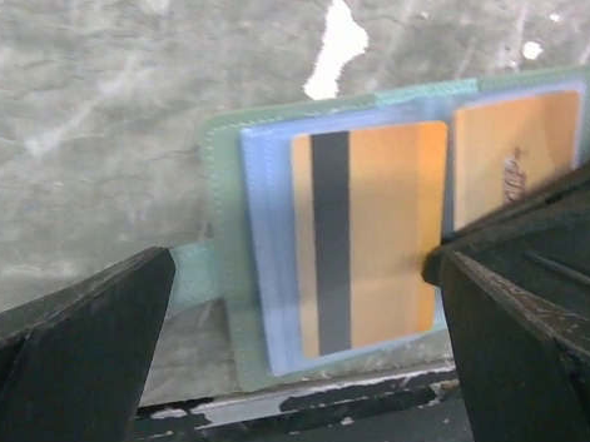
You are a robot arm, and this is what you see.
1. How far is the surface at (203, 370) to the surface at (207, 133), in cm? No need to be exact. Format: JSON
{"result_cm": 9}
2. The surface at (194, 123) and the surface at (223, 40): distance, in cm? No need to be exact. Format: JSON
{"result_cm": 3}
3. I need the actual distance from the surface at (33, 436) to the surface at (158, 119), not the on-screen one. Use cm. No need to be exact. Format: JSON
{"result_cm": 9}
4. Please tell me the depth of the surface at (203, 370) as seen from the camera. Use cm. No need to be exact. Format: JSON
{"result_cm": 18}
5. At what distance from the camera does the surface at (194, 123) appear, in cm? No need to be exact. Format: JSON
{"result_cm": 15}
6. depth from camera for the surface at (207, 133)
Use cm. No need to be exact. Format: JSON
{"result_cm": 15}
7. In terms of distance to the camera, which is greater: the surface at (33, 436) or the surface at (373, 92)? Format: JSON
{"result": "surface at (373, 92)"}
8. What's the depth to the surface at (223, 40), in cm? No need to be exact. Format: JSON
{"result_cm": 15}
